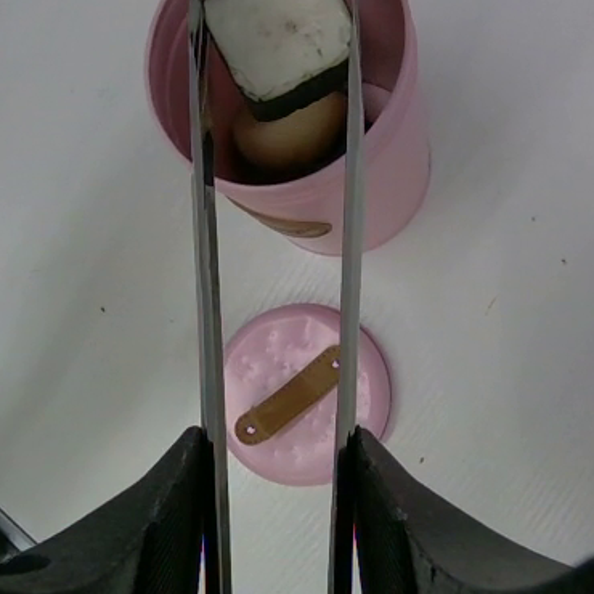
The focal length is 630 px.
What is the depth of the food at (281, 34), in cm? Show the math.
True size ≈ 4.1 cm
Edge pixels: (226, 62), (344, 3)
Apparent size = √((344 − 226)² + (62 − 3)²) = 132 px
Depth = focal length × true size ÷ apparent size = 630 × 4.1 ÷ 132 = 19.6 cm
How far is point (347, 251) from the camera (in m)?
0.332
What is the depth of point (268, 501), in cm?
38.9
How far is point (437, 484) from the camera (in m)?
0.363
